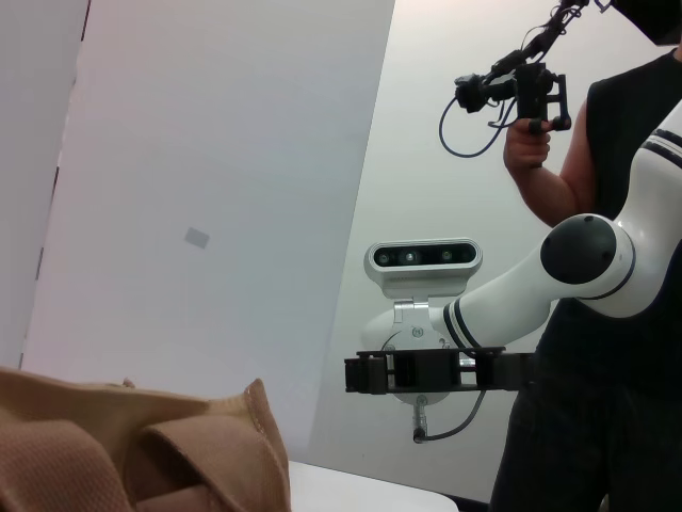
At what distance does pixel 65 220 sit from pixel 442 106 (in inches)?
60.46

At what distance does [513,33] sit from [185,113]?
1610 millimetres

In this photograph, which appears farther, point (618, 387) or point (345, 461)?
point (345, 461)

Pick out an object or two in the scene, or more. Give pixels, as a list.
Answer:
- person [618,160]

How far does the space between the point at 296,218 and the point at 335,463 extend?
1.459 metres

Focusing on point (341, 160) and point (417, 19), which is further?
point (417, 19)

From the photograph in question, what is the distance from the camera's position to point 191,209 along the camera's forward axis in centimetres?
85.6

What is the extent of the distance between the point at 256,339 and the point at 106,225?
249 millimetres

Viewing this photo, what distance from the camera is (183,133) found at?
0.859 metres

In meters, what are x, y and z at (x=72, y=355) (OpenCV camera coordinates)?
(-0.343, 0.127, 0.860)

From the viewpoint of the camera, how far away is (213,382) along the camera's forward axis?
2.797 ft

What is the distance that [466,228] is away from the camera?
7.011 ft

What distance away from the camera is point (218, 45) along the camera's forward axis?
2.818 feet

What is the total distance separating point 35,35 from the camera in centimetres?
77.7

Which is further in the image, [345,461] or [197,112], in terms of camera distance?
[345,461]

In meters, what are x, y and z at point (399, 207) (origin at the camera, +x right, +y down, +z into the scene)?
(0.215, -0.170, 2.144)

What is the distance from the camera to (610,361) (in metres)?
0.899

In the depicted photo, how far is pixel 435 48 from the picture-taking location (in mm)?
2158
